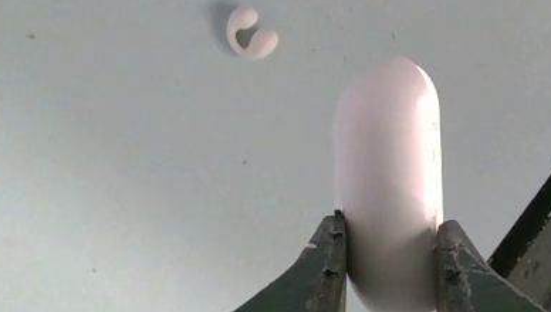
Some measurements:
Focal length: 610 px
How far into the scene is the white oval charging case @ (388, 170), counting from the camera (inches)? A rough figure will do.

5

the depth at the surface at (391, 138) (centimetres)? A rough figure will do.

13

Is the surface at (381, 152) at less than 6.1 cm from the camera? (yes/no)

No.

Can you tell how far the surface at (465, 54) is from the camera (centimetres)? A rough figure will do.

39

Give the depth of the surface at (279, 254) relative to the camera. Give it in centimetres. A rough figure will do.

35

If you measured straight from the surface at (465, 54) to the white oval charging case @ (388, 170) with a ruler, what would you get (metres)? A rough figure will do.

0.28

